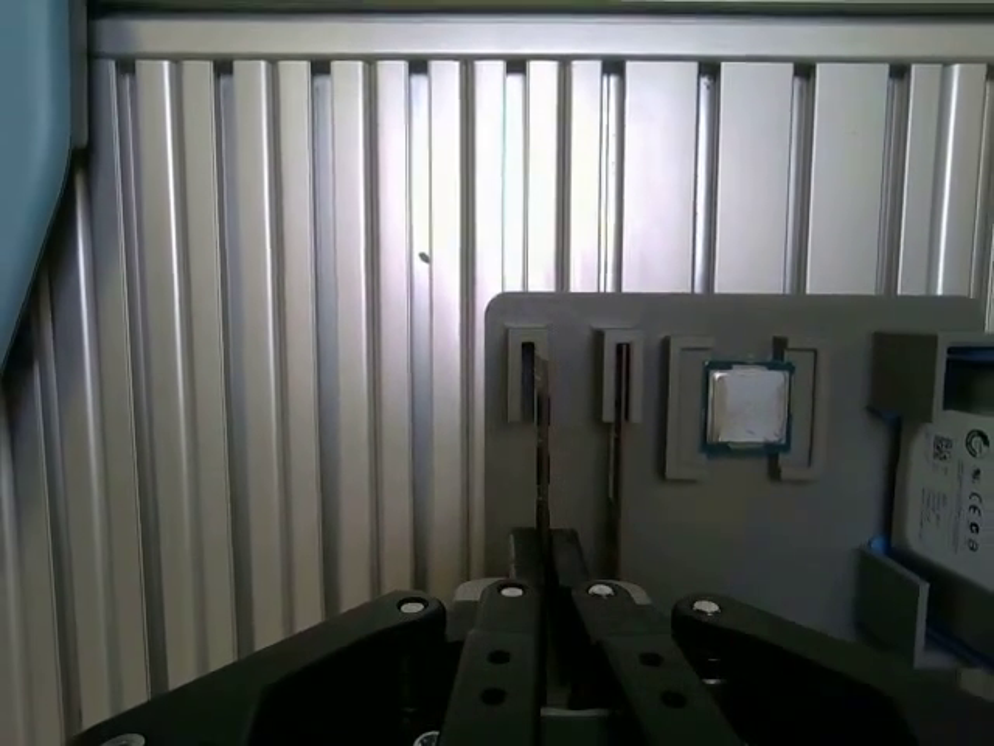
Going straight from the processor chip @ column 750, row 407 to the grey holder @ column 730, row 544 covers 6 centimetres.
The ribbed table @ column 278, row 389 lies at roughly 26 centimetres from the camera.
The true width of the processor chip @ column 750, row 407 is 4 centimetres.
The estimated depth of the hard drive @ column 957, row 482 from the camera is 22 centimetres.
